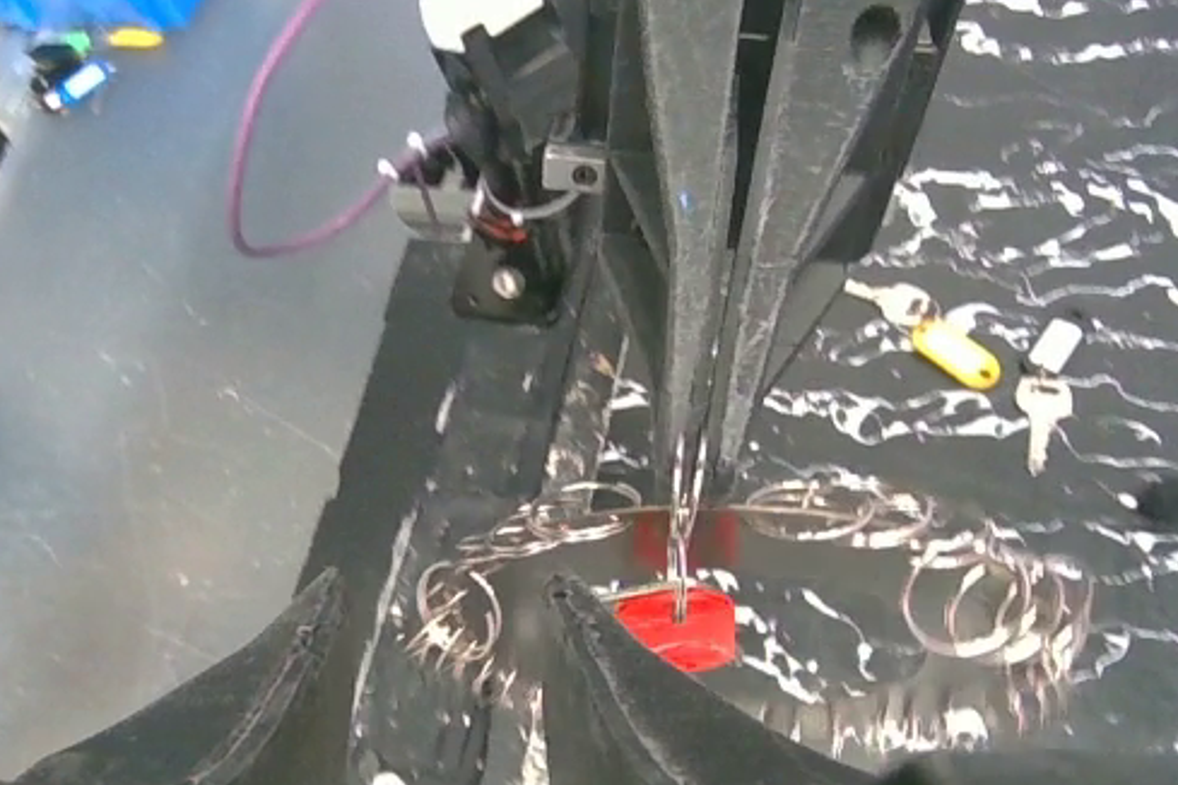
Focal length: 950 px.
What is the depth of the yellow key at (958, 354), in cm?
48.5
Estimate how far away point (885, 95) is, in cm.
16.0
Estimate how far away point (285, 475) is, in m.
0.57
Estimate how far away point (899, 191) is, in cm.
55.3
